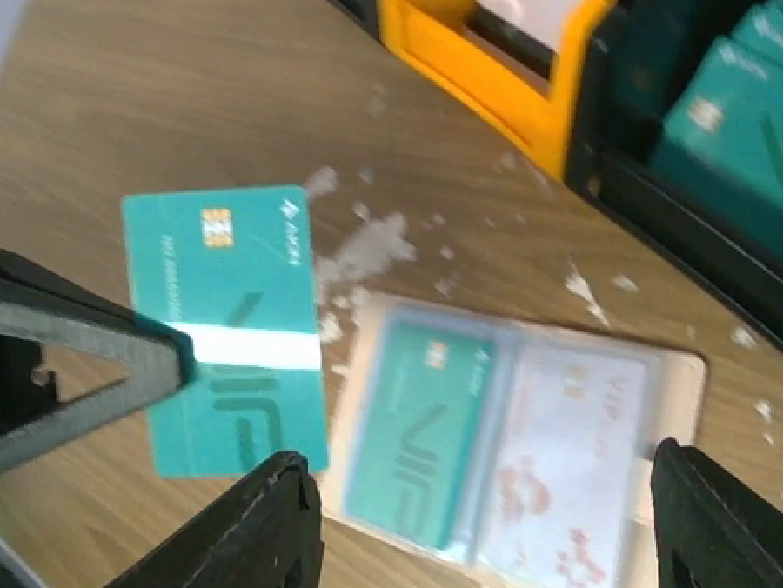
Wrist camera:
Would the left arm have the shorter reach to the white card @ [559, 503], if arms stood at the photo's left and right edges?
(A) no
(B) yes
A
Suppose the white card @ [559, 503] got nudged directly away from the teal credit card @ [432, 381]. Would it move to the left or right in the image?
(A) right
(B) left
A
